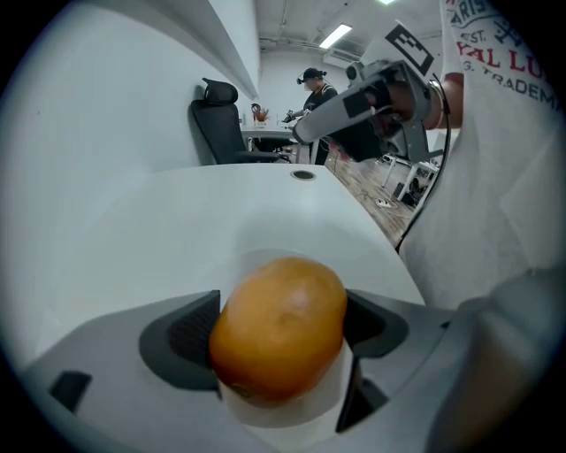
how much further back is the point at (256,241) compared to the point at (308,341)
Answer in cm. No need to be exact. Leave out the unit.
11
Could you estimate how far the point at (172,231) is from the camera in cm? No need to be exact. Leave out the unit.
17
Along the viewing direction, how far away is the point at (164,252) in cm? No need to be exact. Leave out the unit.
14
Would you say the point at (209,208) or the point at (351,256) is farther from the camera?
point at (209,208)
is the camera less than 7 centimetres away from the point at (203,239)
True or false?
false
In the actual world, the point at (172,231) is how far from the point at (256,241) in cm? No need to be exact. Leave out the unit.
13
